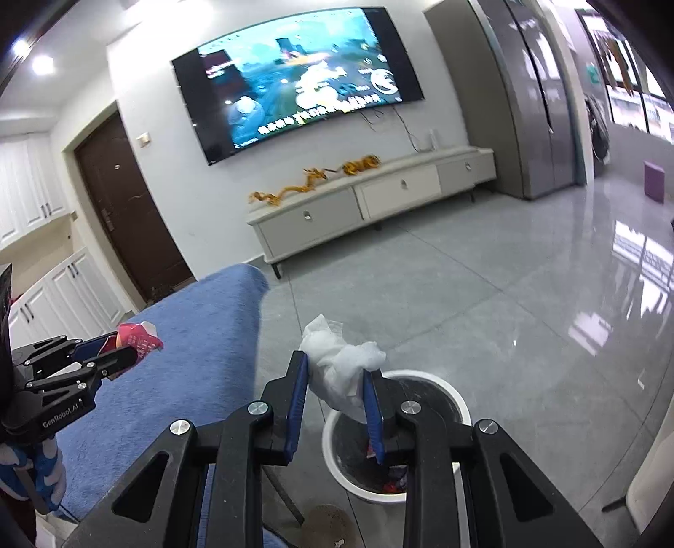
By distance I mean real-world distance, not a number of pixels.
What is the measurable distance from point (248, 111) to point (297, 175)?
55.2cm

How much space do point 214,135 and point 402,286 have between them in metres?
1.402

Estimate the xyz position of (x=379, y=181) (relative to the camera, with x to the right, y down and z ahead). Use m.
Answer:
(0.279, -0.673, 1.452)

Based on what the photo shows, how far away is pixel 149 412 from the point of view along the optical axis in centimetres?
27.4

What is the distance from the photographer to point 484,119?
137.6cm

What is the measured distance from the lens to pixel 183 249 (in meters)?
1.642

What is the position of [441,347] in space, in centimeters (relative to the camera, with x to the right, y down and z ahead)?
(35.5, 18.0, 78.9)

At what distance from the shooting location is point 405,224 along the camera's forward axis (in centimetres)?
166.1

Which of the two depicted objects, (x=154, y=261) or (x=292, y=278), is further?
(x=154, y=261)

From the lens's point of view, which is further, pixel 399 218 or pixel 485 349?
pixel 399 218

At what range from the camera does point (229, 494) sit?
43 millimetres

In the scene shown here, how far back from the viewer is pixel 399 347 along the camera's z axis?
33.74 inches

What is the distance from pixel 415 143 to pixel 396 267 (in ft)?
3.577

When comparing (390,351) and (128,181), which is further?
(128,181)

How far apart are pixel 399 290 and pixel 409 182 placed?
81.0cm

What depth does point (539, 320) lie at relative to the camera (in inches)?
27.57

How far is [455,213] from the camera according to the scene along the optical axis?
1.585m

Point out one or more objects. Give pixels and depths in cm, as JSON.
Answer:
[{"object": "bin", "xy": [459, 405], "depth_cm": 36.7}, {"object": "crumpled white tissue", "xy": [337, 367], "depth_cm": 10.4}]
